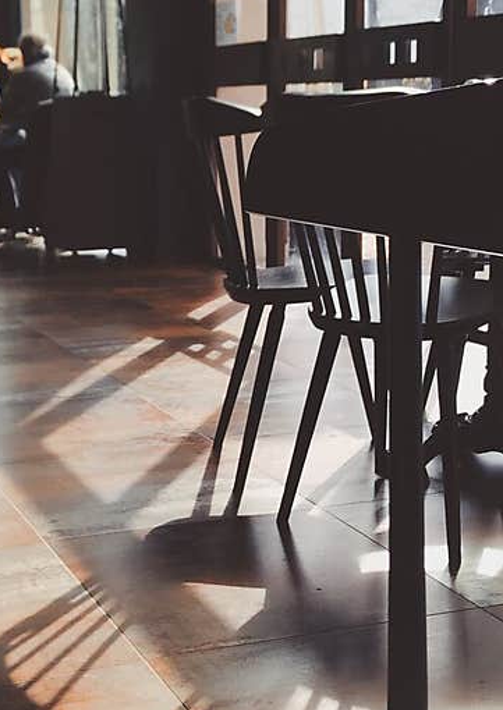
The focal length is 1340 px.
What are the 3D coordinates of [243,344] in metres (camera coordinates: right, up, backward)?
(-0.02, 0.03, -3.66)

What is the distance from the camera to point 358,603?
2.63 m

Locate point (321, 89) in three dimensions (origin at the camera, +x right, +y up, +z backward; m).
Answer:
(0.34, 1.30, -6.66)

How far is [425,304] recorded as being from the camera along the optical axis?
3.10 metres

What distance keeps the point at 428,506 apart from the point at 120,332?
2509mm

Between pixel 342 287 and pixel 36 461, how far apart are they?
1.24 m

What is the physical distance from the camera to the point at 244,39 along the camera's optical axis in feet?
24.7

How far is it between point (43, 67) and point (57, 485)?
19.4ft

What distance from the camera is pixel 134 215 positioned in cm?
799

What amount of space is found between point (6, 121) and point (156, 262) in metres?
1.59

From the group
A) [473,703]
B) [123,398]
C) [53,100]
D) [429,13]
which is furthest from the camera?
[53,100]

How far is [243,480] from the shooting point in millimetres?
3272

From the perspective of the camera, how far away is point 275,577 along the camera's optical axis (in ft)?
9.05

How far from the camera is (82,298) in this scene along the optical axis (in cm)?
653

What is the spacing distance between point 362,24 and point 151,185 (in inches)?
84.3

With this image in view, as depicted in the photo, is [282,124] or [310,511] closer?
[282,124]

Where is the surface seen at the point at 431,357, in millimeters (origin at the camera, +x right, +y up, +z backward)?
(384, -5, -2942)

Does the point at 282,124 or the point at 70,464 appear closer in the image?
the point at 282,124

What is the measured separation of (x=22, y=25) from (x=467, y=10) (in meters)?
7.44

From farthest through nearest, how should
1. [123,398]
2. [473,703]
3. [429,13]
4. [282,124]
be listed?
1. [429,13]
2. [123,398]
3. [473,703]
4. [282,124]

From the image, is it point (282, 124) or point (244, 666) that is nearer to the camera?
point (282, 124)

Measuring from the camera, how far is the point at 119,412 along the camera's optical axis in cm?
417

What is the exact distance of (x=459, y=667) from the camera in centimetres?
233
